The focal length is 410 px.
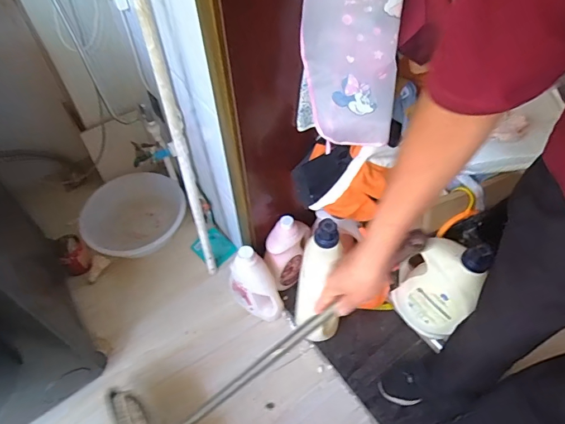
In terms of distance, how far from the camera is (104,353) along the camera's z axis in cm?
116.7

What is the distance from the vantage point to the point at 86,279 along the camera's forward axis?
4.317 feet

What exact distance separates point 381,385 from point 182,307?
24.16 inches

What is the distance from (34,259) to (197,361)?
628mm

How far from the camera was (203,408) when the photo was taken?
106.4cm

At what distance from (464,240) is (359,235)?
0.27 m

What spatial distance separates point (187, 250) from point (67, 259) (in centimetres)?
36.2

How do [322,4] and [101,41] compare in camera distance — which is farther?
[101,41]

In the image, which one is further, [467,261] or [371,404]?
[371,404]

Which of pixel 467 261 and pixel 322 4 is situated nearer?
pixel 322 4

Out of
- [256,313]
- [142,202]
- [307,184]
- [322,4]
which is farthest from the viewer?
[142,202]

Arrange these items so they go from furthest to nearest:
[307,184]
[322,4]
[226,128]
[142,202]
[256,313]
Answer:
[142,202] > [256,313] > [307,184] > [226,128] > [322,4]

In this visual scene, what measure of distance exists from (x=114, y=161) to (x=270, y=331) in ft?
2.59

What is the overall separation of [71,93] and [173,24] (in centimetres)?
77.1

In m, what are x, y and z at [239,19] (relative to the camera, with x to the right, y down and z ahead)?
(-0.107, -0.484, 1.041)

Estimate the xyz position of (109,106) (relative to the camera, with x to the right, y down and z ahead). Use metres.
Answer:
(-0.505, -0.308, 1.209)

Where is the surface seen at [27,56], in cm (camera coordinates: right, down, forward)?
(-80.1, -48.7, 130.0)

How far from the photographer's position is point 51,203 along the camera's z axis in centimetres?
146.9

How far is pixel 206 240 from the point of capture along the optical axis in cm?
125.3

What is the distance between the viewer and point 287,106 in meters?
0.94

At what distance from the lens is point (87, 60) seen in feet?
3.55

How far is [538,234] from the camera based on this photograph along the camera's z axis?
0.52 metres

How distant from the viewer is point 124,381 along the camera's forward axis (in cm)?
110.6
